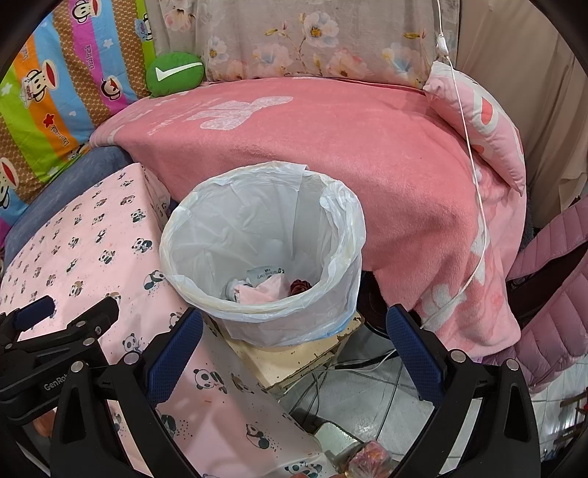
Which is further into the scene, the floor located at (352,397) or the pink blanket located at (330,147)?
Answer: the floor
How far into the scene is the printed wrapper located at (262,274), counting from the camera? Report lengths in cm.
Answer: 41.4 cm
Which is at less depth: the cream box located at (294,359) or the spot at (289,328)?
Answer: the spot at (289,328)
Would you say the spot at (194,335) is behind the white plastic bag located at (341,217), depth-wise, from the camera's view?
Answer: no
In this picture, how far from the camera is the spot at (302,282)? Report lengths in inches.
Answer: 16.4 in
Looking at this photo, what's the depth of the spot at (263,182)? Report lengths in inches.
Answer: 13.9 in
